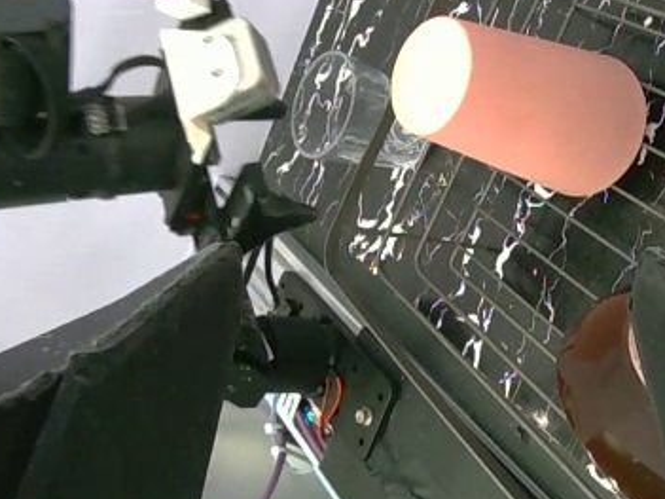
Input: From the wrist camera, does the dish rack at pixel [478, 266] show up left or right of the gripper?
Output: right
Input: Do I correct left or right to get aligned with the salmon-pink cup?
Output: right
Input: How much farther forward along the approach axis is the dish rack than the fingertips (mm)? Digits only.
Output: 206
